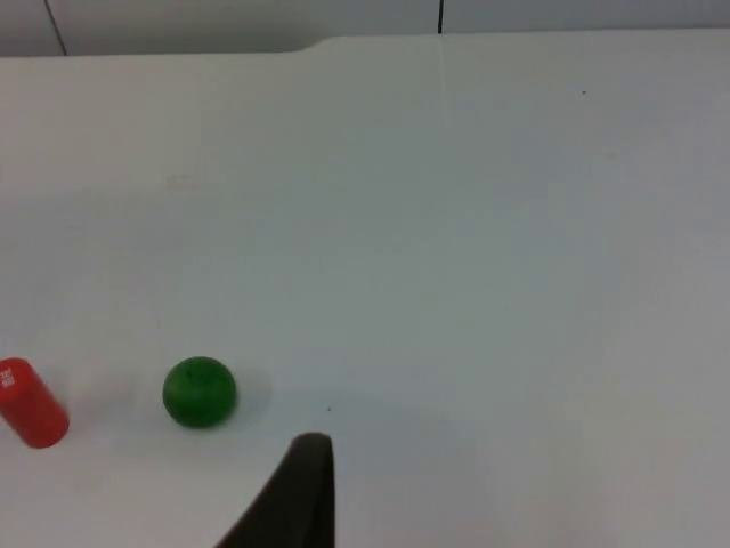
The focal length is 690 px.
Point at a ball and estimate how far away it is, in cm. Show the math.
Location: (200, 392)
Endpoints: (162, 392), (237, 392)
Size in pixels = 237 − 162 = 75 px
True size ≈ 4.4 cm
Depth = focal length × true size ÷ size in pixels = 690 × 4.4 ÷ 75 = 40.5 cm
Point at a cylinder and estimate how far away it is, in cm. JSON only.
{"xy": [31, 402], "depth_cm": 39.7}
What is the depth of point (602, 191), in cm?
57.5
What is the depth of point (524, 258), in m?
0.527
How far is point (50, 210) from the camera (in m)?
0.566
